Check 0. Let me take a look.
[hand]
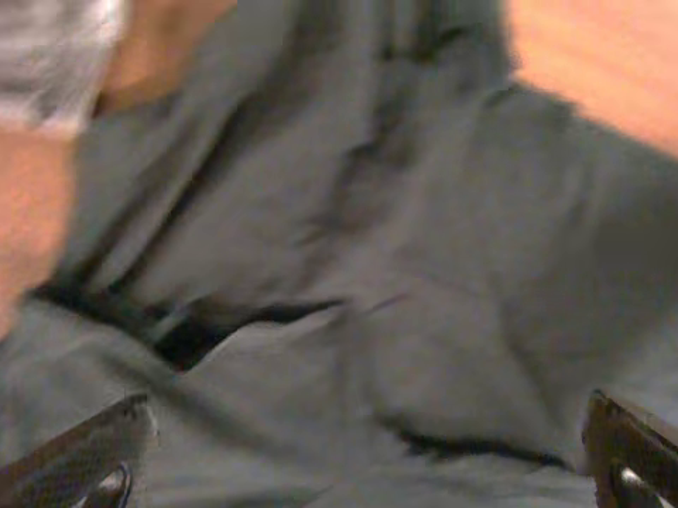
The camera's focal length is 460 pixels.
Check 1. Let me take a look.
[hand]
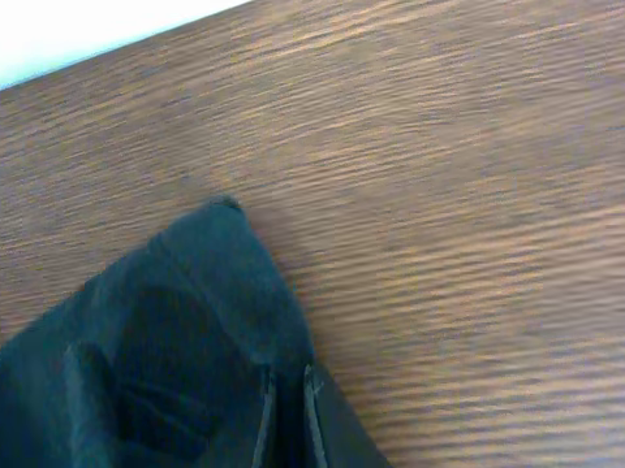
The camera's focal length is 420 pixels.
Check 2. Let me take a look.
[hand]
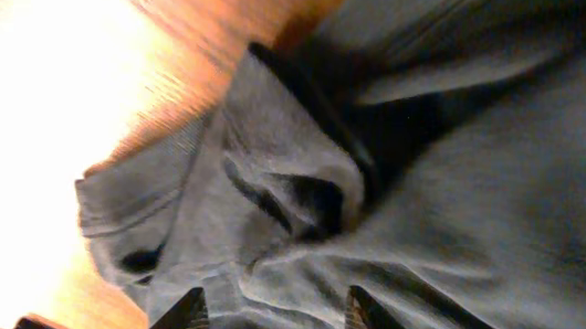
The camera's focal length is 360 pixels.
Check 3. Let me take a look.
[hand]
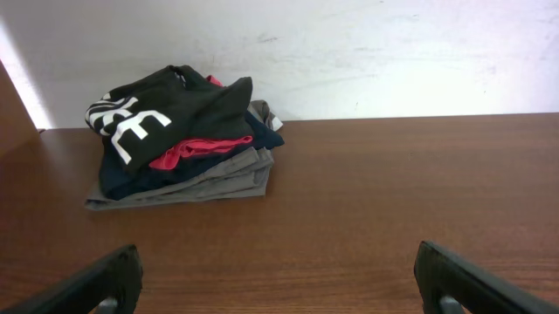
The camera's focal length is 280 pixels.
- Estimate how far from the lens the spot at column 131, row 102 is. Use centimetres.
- ~42.9 cm.
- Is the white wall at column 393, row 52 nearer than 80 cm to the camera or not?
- Yes.
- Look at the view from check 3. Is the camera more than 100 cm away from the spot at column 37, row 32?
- No.
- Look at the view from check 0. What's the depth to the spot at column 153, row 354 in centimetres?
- ~26.5 cm.
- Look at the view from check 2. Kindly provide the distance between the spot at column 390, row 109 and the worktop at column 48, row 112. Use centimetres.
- ~13.2 cm.
